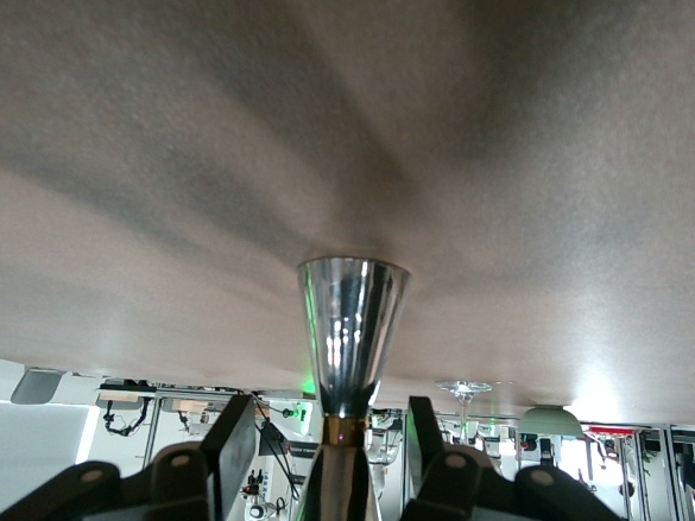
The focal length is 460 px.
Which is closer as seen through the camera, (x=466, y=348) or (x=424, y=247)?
(x=424, y=247)

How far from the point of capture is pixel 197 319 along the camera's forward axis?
10.02 inches

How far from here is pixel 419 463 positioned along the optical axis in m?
0.12

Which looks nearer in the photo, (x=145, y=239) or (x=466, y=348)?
(x=145, y=239)

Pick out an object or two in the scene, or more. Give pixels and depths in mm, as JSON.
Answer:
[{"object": "shiny metal cone", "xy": [352, 330], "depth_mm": 148}]

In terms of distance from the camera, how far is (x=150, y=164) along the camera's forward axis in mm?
92

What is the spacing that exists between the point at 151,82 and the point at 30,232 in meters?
0.09

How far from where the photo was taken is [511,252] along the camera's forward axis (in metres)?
0.12

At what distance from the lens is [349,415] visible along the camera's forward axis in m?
0.15

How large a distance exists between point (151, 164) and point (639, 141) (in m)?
0.09

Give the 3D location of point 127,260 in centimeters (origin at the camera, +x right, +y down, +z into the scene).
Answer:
(-7.4, 0.0, 15.5)

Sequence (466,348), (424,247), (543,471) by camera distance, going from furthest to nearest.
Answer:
(466,348) > (424,247) > (543,471)

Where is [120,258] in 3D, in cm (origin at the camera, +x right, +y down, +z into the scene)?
(-7.5, -0.1, 15.3)

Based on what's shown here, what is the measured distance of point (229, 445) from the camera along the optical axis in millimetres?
131

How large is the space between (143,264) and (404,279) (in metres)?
0.09

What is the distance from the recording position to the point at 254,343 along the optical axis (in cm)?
32.9

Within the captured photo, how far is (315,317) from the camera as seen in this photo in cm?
15.3

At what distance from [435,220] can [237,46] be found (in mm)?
62
